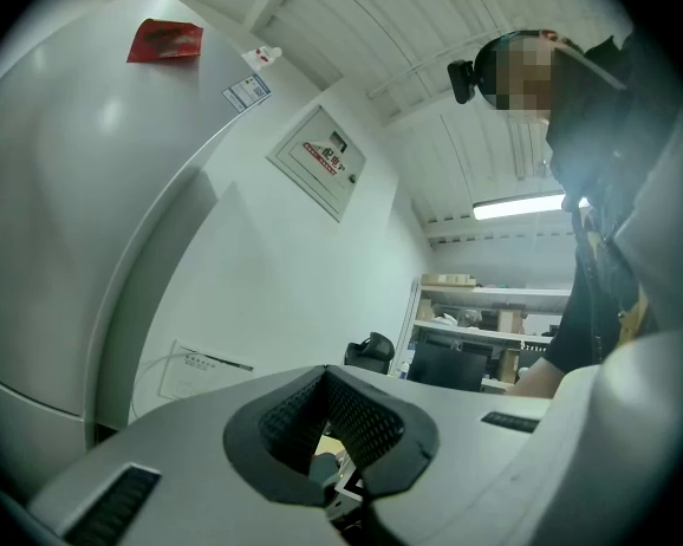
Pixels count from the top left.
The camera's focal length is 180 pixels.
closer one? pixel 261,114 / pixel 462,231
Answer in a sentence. Of pixel 261,114 and pixel 462,231, the one in front from the camera's view is pixel 261,114.
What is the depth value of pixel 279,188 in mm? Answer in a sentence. The depth of pixel 279,188 is 689 millimetres.
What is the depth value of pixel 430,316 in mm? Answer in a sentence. By my estimate, pixel 430,316 is 1863 millimetres from the camera.
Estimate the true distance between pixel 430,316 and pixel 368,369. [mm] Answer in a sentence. Going straight from pixel 430,316 to pixel 368,369 covers 1124 millimetres.
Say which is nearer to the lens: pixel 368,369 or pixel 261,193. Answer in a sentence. Measured from the camera, the closer of pixel 368,369 and pixel 261,193 is pixel 261,193.
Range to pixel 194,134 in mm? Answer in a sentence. Pixel 194,134 has a depth from the camera of 220 millimetres.
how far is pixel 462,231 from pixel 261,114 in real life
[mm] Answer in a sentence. Going straight from pixel 261,114 to pixel 462,231 covers 2503 millimetres.
